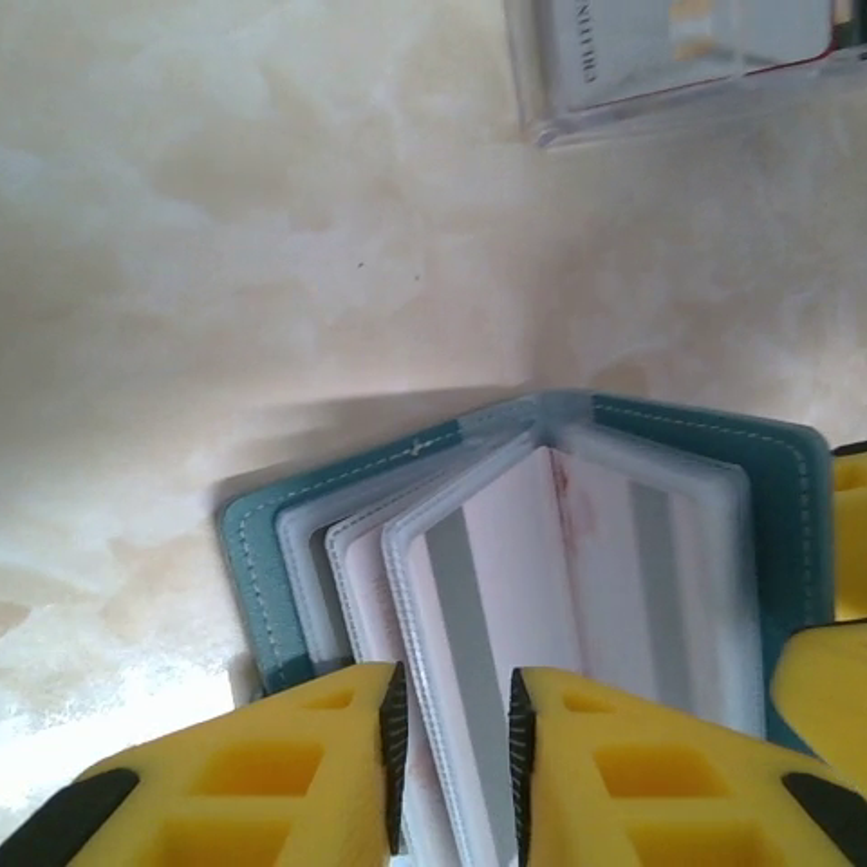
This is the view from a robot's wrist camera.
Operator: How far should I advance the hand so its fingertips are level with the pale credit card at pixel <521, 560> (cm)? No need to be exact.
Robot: 6 cm more.
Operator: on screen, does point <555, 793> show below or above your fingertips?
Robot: Point <555, 793> appears below the fingertips in the photo.
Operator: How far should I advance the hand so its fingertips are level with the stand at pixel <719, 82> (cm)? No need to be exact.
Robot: 10 cm more.
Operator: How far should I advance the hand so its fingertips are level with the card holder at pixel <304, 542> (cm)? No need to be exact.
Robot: 5 cm more.
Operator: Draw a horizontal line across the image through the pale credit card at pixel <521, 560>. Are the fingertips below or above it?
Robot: The fingertips appear below the pale credit card at pixel <521, 560> in the image.
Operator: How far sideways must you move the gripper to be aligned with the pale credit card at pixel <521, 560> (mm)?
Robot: Looks like 14 mm to the right.
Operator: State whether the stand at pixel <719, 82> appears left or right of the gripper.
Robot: Going by the photo, right.
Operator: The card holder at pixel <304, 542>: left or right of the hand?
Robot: Easy: left.
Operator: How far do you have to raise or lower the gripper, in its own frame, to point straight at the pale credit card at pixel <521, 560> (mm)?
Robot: Move the gripper 23 mm down.
